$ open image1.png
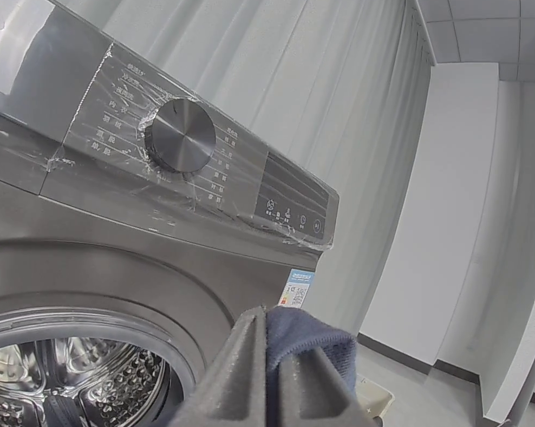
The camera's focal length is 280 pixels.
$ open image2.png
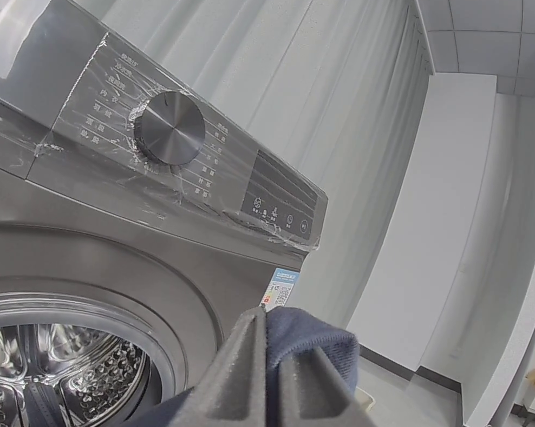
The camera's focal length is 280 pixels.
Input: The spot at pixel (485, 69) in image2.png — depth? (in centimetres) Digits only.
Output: 221.9
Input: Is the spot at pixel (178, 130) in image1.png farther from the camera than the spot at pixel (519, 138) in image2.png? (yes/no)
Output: No
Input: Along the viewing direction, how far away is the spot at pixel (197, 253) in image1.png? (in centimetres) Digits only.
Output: 27.7
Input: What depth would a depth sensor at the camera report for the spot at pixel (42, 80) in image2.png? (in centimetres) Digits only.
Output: 14.1
